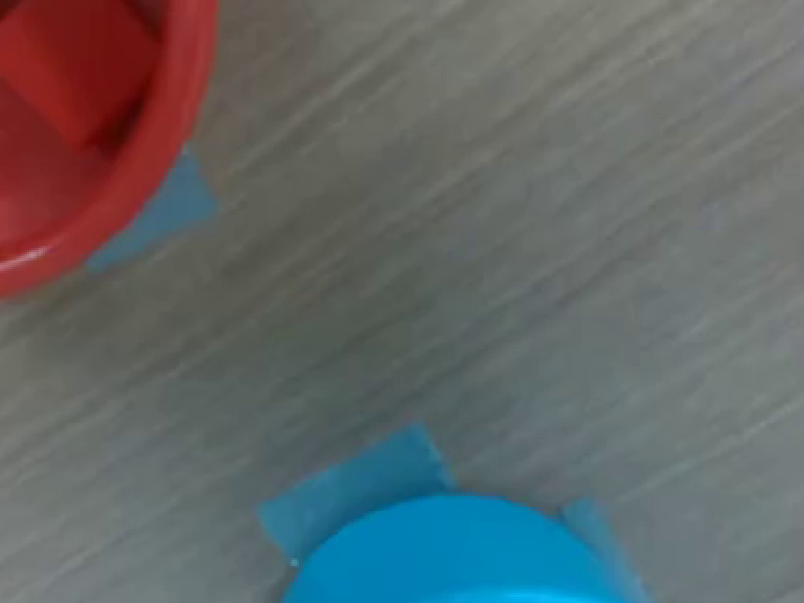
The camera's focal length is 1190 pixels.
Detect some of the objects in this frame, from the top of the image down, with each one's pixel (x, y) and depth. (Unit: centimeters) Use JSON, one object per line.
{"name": "blue tape", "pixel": [184, 200], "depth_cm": 25.7}
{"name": "blue tape", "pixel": [406, 465], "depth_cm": 27.3}

